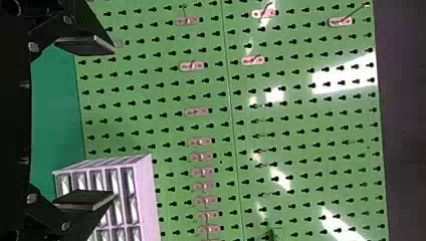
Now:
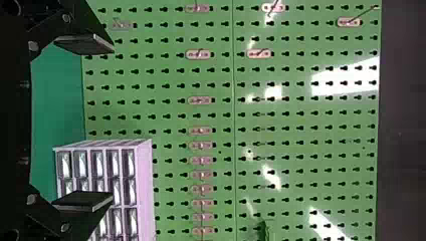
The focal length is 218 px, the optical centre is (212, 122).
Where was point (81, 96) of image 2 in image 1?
[79, 117]
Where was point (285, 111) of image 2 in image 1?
[284, 116]
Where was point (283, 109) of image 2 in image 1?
[282, 114]
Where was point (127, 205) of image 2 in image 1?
[129, 224]
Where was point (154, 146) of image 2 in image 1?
[154, 161]
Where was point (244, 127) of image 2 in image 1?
[244, 135]
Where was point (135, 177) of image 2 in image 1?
[135, 194]
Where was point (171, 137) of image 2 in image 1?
[170, 150]
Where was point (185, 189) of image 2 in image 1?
[189, 202]
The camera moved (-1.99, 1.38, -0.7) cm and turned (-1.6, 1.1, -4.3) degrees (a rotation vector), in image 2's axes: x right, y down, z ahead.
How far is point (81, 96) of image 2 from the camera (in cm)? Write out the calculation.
Match in image 1: (79, 117)
Lens distortion: small
Without the rotation = (79, 117) rotated by (1.6, -1.1, 4.3) degrees = (74, 101)
Parallax in x = 74 - 81 = -7 px, too small to triangulate
Depth ≈ 70.5 cm
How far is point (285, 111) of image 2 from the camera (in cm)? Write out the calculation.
Match in image 1: (284, 116)
Lens distortion: small
Without the rotation = (284, 116) rotated by (1.6, -1.1, 4.3) degrees = (280, 115)
Parallax in x = 280 - 285 = -5 px, too small to triangulate
Depth ≈ 72.9 cm
